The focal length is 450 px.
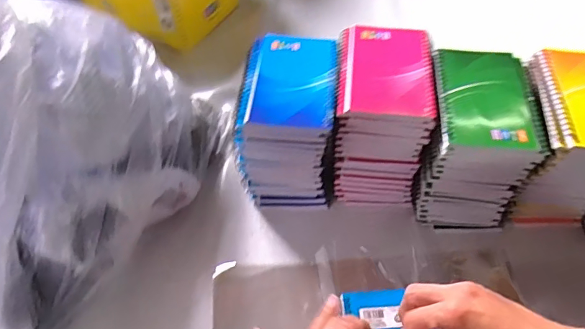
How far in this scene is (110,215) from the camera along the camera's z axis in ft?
1.413

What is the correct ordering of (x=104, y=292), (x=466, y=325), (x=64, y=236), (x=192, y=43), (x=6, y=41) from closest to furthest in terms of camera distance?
(x=466, y=325) < (x=6, y=41) < (x=64, y=236) < (x=104, y=292) < (x=192, y=43)

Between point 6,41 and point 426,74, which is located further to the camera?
point 426,74

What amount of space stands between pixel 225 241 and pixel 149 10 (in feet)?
1.147

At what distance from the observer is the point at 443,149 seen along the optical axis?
406 mm

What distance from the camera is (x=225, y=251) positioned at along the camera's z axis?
1.646ft

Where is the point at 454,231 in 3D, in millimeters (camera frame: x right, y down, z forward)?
(189, 79, 522)

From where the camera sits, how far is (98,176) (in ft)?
1.407

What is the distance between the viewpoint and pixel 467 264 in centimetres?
49.9

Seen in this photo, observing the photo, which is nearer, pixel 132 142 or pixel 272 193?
pixel 132 142

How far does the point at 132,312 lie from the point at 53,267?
0.093 m

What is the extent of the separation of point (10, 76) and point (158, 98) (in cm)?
14.7

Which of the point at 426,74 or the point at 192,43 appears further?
the point at 192,43

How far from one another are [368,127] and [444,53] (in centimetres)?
11.4

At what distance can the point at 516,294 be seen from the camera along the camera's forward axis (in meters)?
0.464

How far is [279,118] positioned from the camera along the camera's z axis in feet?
1.397

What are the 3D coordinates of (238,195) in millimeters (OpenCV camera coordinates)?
(-65, 37, 545)

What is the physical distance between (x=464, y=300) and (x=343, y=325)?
9.1 cm

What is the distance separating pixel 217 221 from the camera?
1.729 feet

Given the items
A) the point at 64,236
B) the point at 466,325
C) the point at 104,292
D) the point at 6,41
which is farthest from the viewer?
the point at 104,292

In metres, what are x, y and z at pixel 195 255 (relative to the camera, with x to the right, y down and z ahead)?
(-0.108, 0.102, 0.499)

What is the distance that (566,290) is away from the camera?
477 millimetres

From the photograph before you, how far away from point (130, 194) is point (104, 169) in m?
0.034
